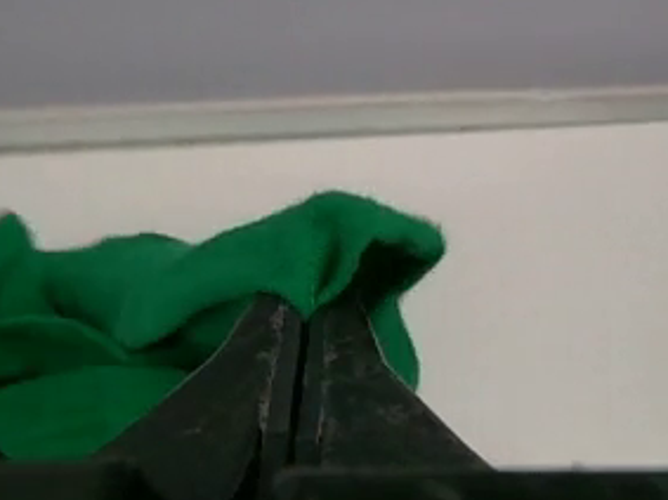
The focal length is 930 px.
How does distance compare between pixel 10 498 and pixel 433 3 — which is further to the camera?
pixel 433 3

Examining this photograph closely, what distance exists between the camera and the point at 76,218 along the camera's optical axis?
0.650 m

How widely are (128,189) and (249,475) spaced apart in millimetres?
610

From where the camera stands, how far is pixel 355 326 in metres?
0.118

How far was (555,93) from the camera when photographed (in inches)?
29.30

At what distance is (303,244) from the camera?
14.0 centimetres

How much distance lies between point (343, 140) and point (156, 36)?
16.1cm

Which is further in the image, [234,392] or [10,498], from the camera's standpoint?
[234,392]

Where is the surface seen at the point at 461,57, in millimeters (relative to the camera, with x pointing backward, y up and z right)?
(-691, 146, 97)

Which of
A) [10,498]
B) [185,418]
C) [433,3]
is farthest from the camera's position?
[433,3]

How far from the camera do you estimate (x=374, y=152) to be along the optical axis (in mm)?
699

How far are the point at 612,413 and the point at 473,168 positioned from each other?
20.5 cm

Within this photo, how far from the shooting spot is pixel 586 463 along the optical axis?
0.609 m

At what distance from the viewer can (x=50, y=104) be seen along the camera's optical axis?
0.683 metres

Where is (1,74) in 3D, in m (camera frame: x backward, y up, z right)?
(-0.645, 0.124, -0.233)

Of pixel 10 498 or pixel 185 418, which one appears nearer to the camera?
pixel 10 498

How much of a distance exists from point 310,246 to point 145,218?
53.2cm

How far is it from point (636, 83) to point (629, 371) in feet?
0.834

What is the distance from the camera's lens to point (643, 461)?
0.613 m

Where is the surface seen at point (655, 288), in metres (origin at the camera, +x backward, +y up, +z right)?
(-0.672, -0.028, 0.235)

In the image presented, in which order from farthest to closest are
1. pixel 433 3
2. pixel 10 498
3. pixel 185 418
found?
pixel 433 3, pixel 185 418, pixel 10 498

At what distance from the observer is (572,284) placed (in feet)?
2.183

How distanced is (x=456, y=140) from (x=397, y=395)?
2.073ft
